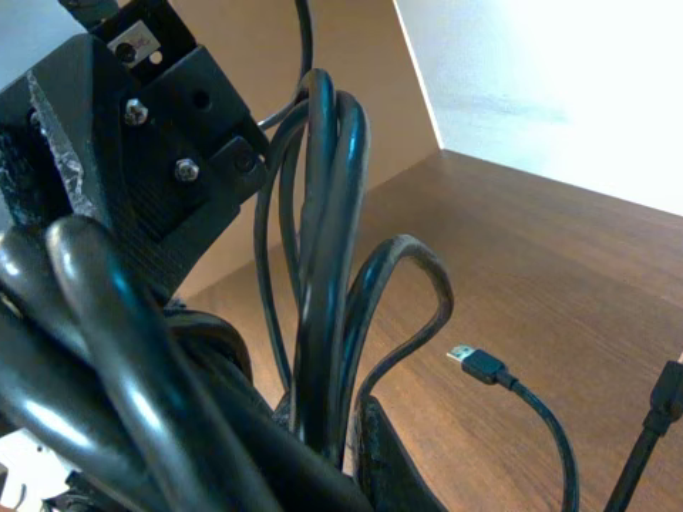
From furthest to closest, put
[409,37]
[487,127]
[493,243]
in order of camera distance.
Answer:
[409,37] > [487,127] > [493,243]

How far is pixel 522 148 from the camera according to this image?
86.0 cm

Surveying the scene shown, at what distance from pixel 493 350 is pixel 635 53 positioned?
0.408 m

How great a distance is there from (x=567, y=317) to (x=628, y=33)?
0.358 m

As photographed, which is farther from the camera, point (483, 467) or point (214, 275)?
point (214, 275)

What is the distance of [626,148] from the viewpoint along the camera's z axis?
2.134ft

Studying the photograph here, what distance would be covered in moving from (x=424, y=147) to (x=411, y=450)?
0.784 m

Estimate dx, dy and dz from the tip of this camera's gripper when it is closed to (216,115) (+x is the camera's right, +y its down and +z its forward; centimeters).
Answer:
(-4.2, -8.2, 6.0)

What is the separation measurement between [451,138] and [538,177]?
10.79 inches

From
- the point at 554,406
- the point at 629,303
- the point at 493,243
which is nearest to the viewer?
the point at 554,406

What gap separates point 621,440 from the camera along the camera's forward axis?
1.398 feet

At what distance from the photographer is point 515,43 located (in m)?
0.733

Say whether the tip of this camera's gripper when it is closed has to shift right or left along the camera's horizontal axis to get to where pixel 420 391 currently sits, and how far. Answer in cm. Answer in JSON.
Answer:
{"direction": "right", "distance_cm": 9.6}

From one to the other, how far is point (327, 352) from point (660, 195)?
71.9cm

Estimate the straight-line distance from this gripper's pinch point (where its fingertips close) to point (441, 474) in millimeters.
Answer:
430

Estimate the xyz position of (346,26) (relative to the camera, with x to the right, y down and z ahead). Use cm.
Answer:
(1.0, -47.7, 95.3)

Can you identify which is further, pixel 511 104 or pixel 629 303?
pixel 511 104

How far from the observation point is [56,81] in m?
0.113

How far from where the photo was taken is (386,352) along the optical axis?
25.32 inches

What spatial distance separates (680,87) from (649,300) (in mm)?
254

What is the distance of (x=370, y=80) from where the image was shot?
3.321 ft

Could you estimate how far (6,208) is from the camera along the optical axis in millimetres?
99

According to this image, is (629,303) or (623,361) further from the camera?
(629,303)

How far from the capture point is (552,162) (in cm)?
80.7

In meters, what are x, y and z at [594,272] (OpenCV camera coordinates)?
(0.335, 0.022, 0.609)

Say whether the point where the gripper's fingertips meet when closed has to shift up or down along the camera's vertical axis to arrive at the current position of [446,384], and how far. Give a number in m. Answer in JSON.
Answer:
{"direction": "down", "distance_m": 0.121}

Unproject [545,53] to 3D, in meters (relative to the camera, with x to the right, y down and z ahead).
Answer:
(0.308, -0.306, 0.691)
